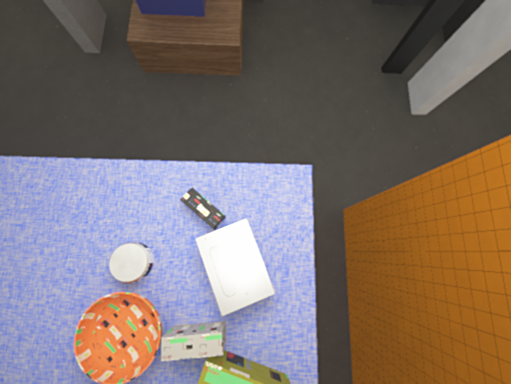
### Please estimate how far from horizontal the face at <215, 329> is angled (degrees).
88

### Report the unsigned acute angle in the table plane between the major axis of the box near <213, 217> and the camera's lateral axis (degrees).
40

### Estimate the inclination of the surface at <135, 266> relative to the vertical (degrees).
90

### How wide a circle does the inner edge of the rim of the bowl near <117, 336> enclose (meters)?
0.156

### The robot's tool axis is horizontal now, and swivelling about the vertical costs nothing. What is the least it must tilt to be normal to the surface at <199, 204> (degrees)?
90

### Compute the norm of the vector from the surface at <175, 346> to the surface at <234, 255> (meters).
0.190

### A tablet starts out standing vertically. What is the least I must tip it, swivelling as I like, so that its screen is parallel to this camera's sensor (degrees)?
77

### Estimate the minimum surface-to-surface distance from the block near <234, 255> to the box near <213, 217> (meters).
0.011

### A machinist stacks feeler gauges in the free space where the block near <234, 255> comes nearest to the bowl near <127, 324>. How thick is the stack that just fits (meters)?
0.120

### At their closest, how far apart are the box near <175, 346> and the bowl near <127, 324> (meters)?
0.011

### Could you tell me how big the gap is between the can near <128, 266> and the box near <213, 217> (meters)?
0.123

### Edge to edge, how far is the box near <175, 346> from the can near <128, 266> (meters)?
0.119

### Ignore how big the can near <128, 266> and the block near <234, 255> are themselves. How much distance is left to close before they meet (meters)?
0.111

